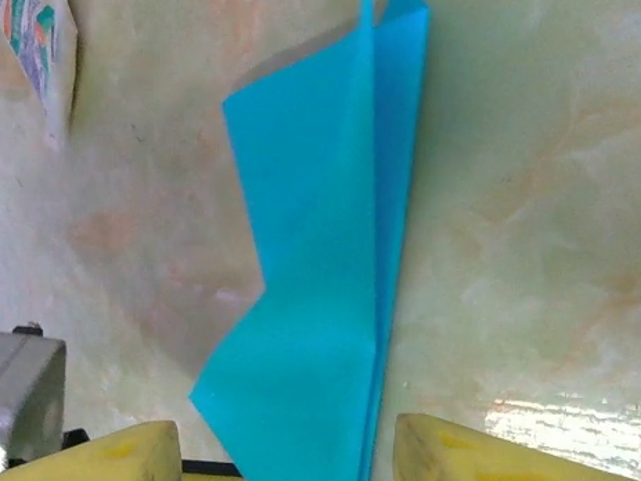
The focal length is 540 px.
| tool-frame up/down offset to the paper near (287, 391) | down by 3 cm |
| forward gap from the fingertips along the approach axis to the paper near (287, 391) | 5 cm |
